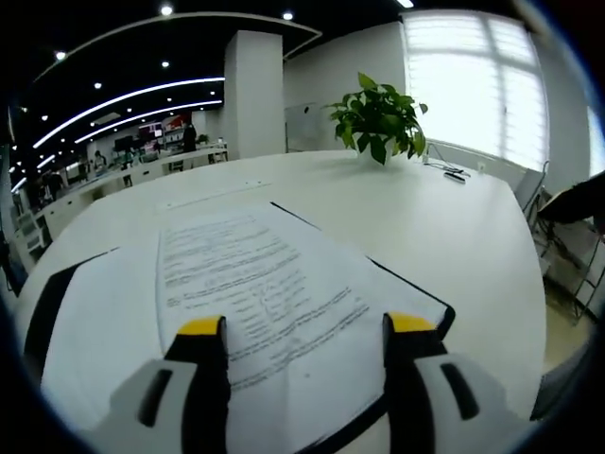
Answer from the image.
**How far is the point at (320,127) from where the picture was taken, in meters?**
Somewhere near 2.886 m.

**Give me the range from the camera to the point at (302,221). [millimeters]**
Maybe 256 mm.

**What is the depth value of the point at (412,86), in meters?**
Looks like 1.661 m.

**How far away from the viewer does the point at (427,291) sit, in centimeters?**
The camera is 14.8 cm from the point at (427,291).

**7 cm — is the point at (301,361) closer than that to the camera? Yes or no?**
no

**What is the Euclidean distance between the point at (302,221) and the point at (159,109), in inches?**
Approximately 279.8 in.

